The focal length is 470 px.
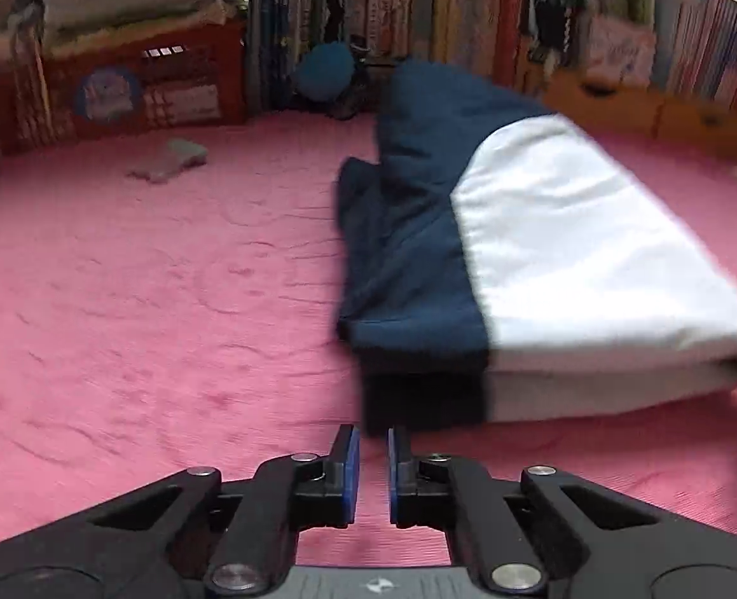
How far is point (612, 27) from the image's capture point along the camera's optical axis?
0.533 metres

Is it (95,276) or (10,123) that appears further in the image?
(10,123)

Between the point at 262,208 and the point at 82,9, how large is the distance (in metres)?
0.368

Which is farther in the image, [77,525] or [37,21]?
[37,21]

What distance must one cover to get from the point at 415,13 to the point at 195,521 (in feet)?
2.142

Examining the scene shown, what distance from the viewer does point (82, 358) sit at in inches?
8.96

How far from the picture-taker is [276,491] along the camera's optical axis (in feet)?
0.277

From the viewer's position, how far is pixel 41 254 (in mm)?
312

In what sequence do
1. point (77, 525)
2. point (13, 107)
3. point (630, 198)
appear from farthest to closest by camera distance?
1. point (13, 107)
2. point (630, 198)
3. point (77, 525)

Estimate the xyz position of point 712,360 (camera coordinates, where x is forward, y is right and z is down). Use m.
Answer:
(0.194, 0.174, 0.029)

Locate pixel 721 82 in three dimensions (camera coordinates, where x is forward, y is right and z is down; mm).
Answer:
(601, 618, -395)

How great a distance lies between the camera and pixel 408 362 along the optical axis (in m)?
0.184

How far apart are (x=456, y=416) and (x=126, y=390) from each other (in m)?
0.159

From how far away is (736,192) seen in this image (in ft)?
1.677

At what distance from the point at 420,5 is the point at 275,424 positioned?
585 mm

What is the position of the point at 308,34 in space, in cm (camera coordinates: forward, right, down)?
(52.6, -7.6, -33.3)

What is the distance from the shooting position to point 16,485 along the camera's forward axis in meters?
0.161

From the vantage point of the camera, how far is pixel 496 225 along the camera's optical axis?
0.801 ft

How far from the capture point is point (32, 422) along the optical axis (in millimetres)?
190

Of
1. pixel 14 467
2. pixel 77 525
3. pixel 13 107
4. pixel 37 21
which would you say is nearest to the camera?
pixel 77 525

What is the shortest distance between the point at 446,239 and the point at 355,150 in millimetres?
282

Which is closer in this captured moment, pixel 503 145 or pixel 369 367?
pixel 369 367

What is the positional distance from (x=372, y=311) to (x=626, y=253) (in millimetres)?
150
